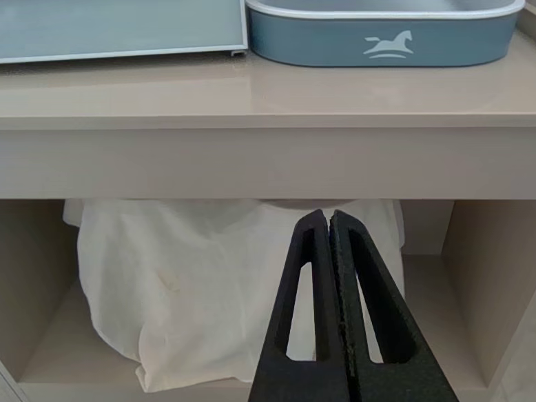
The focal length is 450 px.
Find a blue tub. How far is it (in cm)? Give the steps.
Location: (319, 33)
Edge pixels: (251, 33), (512, 33)
Size in pixels = 512 - 251 = 261 px
Actual size ≈ 31.0 cm
Depth = focal length × actual size / size in pixels = 450 × 31.0 / 261 = 53.4 cm
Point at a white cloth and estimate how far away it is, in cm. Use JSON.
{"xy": [181, 257], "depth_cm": 69.1}
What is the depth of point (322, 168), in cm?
47.3
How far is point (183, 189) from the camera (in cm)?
49.8
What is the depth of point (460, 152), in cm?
45.6
